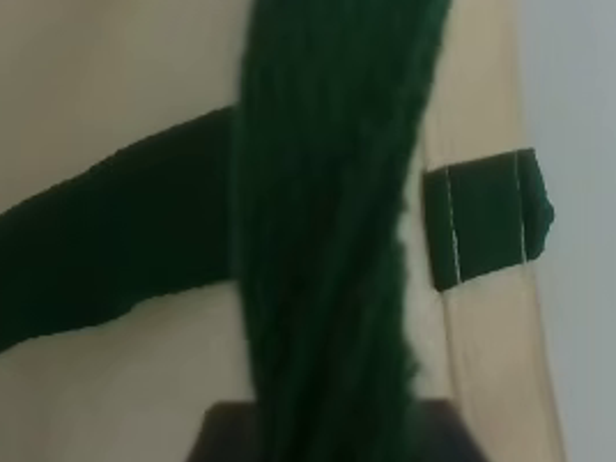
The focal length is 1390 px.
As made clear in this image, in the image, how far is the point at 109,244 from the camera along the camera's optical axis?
0.381 meters

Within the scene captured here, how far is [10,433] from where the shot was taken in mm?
408

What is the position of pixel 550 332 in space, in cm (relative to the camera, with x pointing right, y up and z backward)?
(7.9, -3.3, -45.6)

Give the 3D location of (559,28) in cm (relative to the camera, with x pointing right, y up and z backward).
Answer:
(8.5, 6.8, -47.0)

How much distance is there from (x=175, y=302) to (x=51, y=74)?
0.078 meters

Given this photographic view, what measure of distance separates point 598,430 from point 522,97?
111 millimetres

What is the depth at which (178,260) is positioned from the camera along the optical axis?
0.381 metres

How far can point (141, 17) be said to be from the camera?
0.410 m

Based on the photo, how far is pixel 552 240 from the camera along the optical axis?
460mm

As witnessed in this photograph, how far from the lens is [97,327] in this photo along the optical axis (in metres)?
0.406

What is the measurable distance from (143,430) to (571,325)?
0.146 m

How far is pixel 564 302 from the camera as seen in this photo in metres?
0.458

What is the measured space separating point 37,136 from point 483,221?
0.464 ft

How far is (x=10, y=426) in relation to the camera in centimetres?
40.8

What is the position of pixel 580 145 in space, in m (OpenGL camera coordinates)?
(0.091, 0.028, -0.466)

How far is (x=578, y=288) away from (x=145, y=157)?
161mm

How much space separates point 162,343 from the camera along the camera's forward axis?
40.2cm
